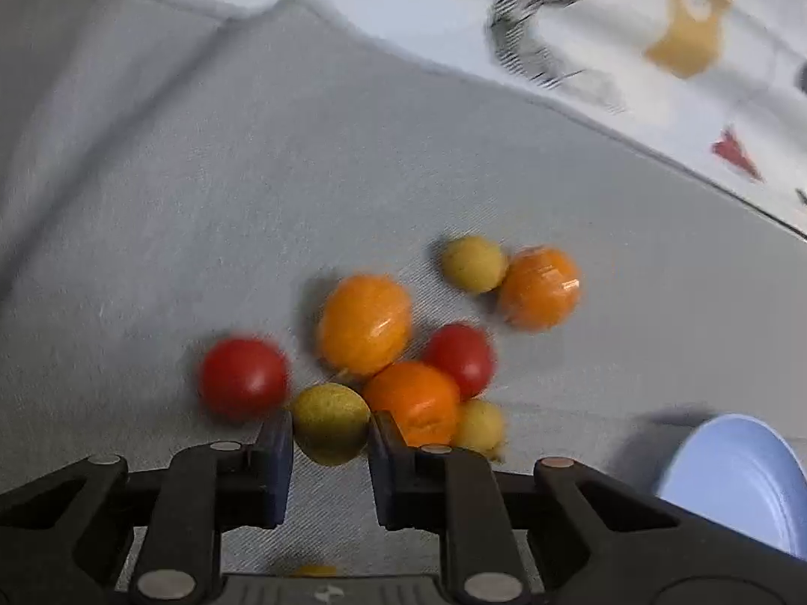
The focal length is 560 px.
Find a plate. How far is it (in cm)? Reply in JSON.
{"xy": [745, 492], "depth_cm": 24.9}
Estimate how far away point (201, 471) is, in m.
0.092
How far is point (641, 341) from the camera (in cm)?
28.1
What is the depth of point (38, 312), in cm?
18.8
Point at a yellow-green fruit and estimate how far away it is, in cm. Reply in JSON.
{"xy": [330, 417], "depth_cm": 14.4}
